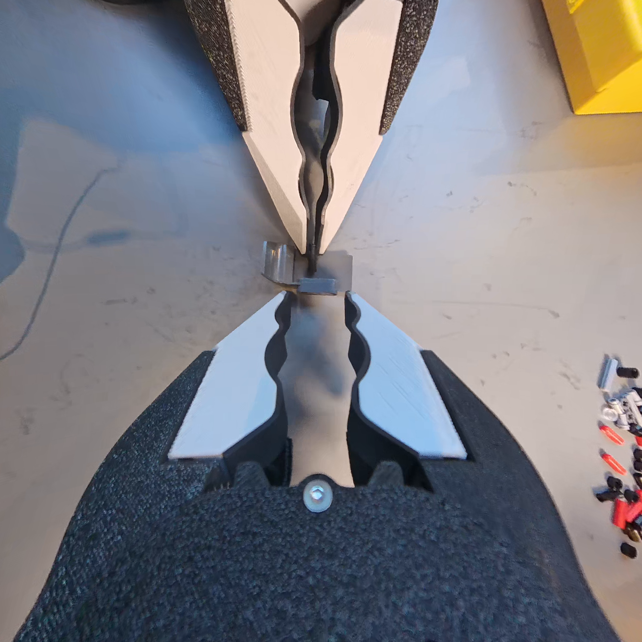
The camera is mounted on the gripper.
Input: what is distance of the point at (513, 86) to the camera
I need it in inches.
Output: Roughly 8.2 inches from the viewpoint.
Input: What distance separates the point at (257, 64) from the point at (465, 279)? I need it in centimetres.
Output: The distance is about 16.0 centimetres.
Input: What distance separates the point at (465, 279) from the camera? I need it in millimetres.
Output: The point at (465, 279) sits about 181 millimetres away.
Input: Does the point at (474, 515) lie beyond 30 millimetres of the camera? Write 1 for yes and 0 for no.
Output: 1
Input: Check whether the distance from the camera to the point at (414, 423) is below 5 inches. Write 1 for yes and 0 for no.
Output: 1
